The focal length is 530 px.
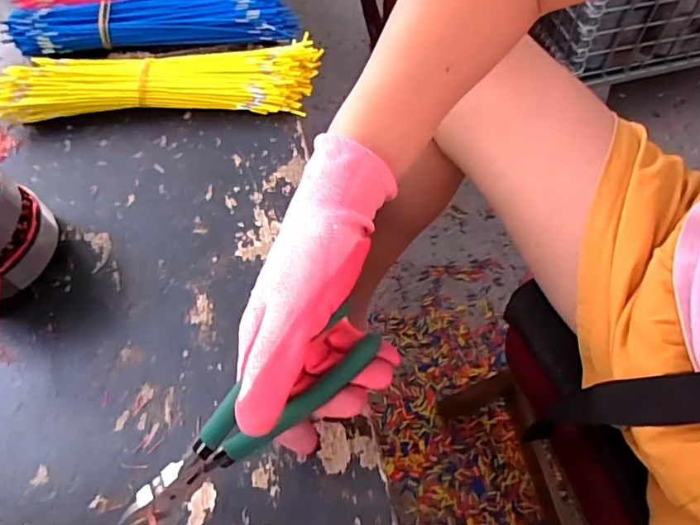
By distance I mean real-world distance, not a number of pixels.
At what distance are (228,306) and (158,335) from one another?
1.92 inches

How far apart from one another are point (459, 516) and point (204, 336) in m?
0.612

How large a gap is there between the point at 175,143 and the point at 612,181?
37.2cm

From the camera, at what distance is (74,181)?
43.3 cm

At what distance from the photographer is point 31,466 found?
33.0 centimetres

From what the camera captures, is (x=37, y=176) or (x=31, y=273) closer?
(x=31, y=273)

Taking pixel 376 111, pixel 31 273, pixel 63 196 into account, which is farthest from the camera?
pixel 63 196

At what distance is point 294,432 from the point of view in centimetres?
29.7

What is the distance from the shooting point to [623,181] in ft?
1.465

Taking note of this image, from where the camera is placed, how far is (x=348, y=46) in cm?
134.3

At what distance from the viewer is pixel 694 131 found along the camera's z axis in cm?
114.1

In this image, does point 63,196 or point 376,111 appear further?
point 63,196

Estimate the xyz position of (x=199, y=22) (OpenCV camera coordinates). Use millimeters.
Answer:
(-137, -220, 491)

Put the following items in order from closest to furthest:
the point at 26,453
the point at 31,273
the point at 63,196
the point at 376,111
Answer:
the point at 376,111
the point at 26,453
the point at 31,273
the point at 63,196

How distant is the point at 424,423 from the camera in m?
0.874

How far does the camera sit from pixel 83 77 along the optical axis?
0.452 meters

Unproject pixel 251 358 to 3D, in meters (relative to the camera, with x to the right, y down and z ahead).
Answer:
(-0.044, 0.043, 0.248)

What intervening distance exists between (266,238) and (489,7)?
0.214 metres

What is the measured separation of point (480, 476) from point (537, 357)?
1.263 feet

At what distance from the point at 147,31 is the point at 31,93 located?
11.5 centimetres

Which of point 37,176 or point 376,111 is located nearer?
point 376,111

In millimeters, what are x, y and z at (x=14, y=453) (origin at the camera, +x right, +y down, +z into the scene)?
(-201, 114, 335)

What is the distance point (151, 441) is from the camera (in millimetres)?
330
